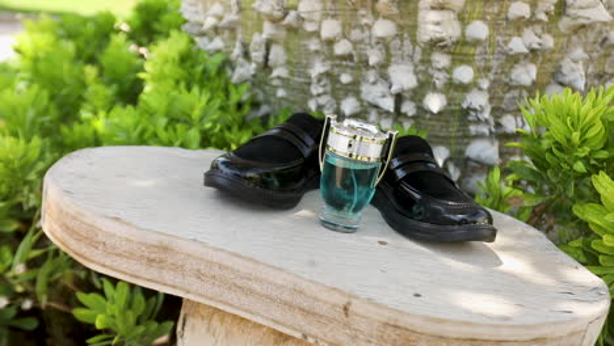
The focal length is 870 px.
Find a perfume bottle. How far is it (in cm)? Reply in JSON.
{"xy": [350, 169], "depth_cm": 89.7}
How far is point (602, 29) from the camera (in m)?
1.260
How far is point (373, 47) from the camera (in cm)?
121.3
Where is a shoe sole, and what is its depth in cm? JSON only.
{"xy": [430, 228], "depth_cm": 91.4}
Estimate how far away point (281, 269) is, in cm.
82.4
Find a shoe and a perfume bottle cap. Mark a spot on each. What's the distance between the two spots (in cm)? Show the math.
Shoe: at (428, 198), depth: about 92.8 cm
Perfume bottle cap: at (356, 140), depth: about 88.2 cm
Gap in the image plane: about 9.9 cm
Depth gap = 92.8 - 88.2 = 4.6 cm
Distance = sqrt(gap in the image plane^2 + depth gap^2) = sqrt(9.9^2 + 4.6^2) = 10.9 cm
